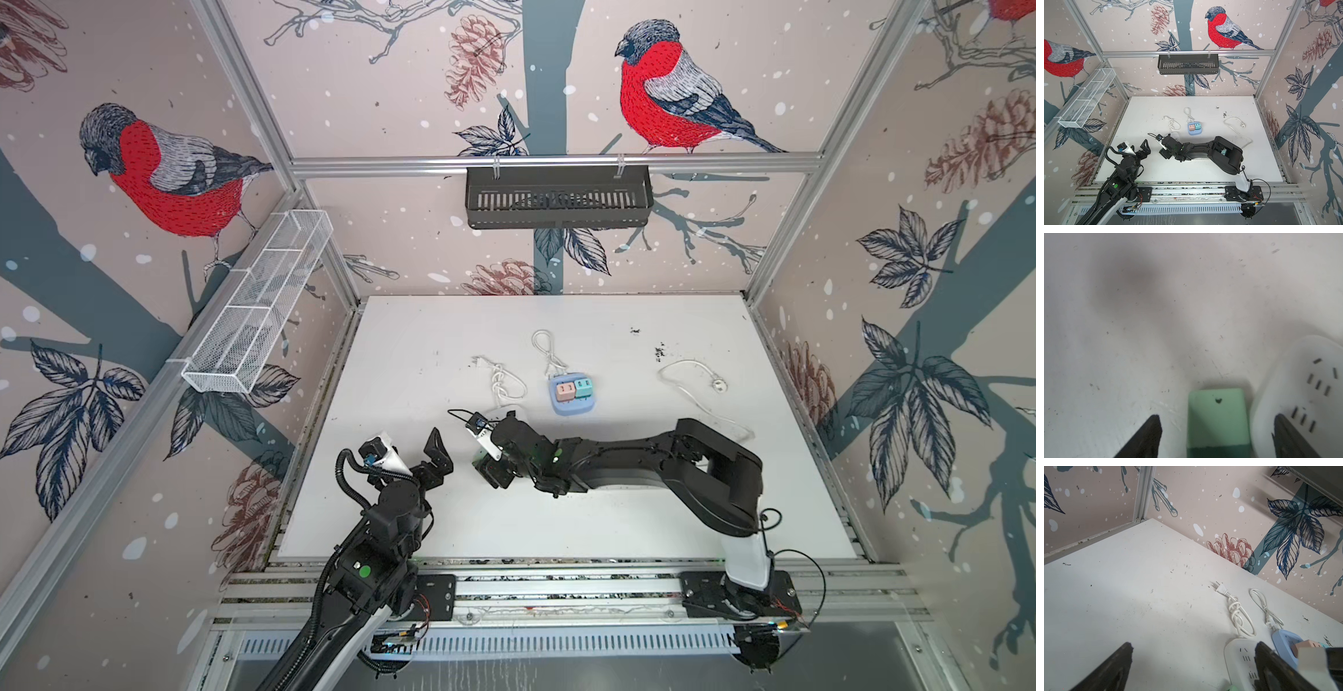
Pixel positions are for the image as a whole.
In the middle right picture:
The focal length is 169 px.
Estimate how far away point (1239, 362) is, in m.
0.15
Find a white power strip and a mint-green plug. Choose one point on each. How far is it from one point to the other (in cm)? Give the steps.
White power strip: pixel (1342, 413), depth ~ 11.1 cm
Mint-green plug: pixel (1218, 428), depth ~ 10.9 cm
Offset across the image ~ 8.2 cm
Depth offset = 11.1 - 10.9 = 0.2 cm
Distance = sqrt(offset across the image**2 + depth offset**2) = sqrt(8.2**2 + 0.2**2) = 8.2 cm
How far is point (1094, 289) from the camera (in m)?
0.17
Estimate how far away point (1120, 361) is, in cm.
14.8
